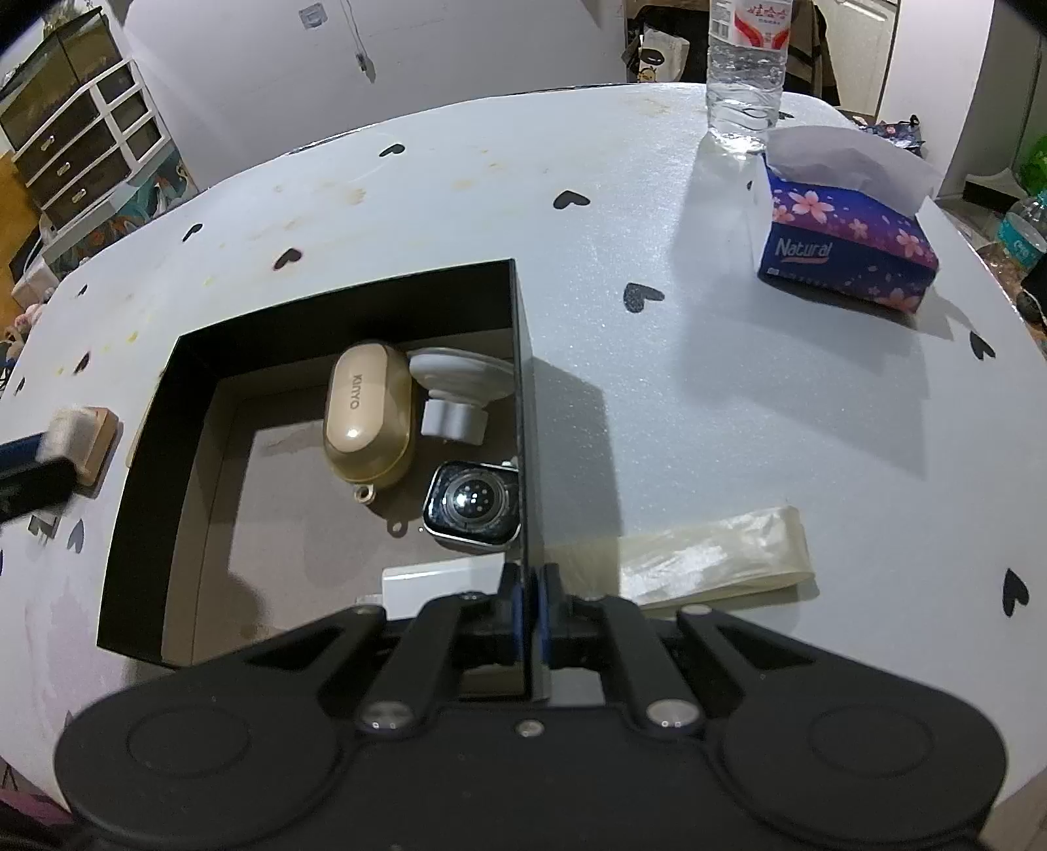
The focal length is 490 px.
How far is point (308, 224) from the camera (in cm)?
36.7
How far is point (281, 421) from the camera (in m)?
0.26
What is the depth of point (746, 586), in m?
0.18
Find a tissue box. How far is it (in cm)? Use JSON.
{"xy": [826, 234], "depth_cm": 22.0}
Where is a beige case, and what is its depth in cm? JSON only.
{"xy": [368, 417], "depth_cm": 20.5}
